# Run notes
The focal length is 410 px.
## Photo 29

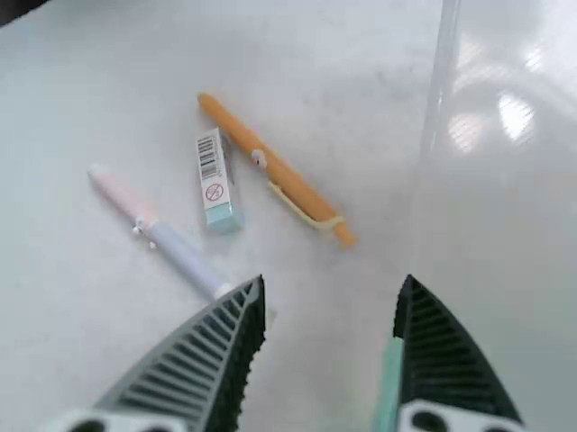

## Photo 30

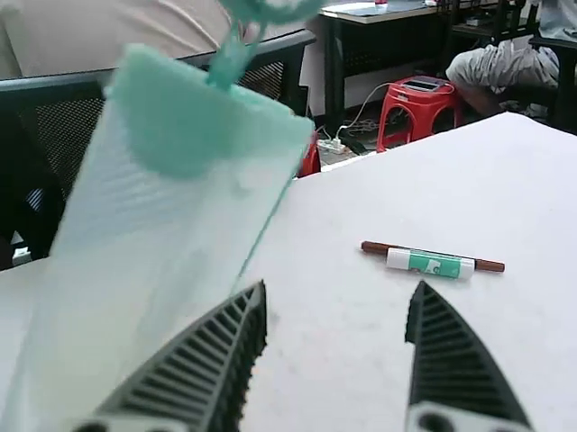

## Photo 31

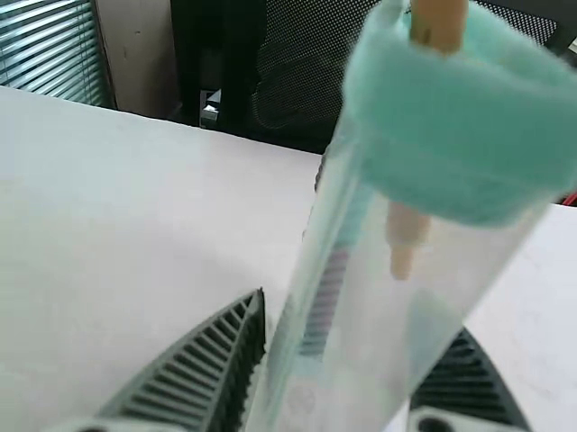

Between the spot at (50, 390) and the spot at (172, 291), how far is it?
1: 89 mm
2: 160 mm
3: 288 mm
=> 1
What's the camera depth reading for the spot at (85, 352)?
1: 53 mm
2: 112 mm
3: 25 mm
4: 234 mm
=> 4
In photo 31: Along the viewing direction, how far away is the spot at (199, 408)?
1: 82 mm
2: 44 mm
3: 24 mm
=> 1
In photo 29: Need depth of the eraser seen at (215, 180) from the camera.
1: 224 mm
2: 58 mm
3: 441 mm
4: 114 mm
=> 1
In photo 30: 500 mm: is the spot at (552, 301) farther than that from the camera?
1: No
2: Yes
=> 1
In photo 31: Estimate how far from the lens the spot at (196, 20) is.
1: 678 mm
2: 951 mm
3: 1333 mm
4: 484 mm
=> 3
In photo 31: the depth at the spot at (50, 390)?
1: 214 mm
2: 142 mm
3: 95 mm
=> 1
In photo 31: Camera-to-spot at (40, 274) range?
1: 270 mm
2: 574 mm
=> 1
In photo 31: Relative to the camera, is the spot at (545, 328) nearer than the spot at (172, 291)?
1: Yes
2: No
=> 2
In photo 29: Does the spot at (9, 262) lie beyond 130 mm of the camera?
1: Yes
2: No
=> 1
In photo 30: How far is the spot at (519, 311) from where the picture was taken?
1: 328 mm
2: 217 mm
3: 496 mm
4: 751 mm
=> 1
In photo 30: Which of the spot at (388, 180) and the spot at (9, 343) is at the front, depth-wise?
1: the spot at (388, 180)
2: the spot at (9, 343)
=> 2
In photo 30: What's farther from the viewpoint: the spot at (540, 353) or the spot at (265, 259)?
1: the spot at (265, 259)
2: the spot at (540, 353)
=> 1
